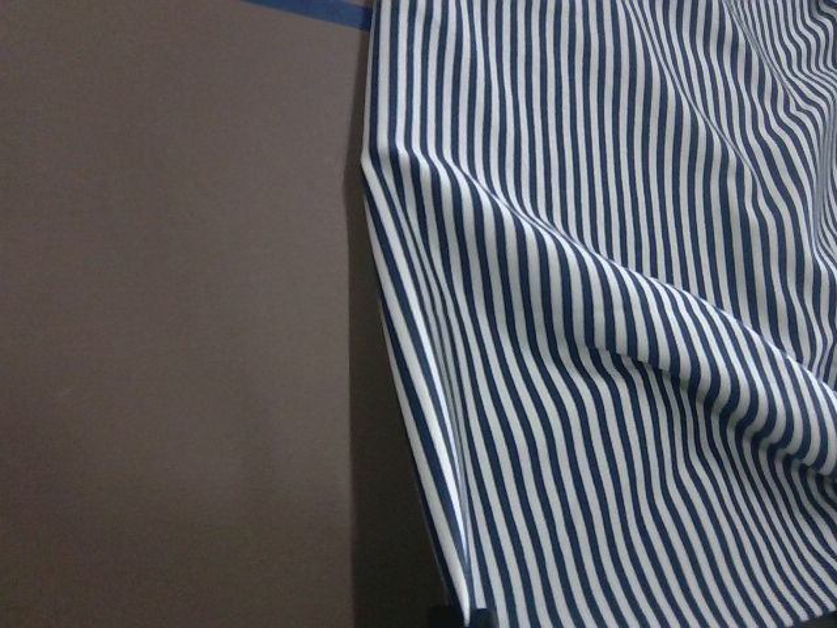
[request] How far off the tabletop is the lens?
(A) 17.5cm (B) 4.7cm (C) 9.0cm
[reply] (A)
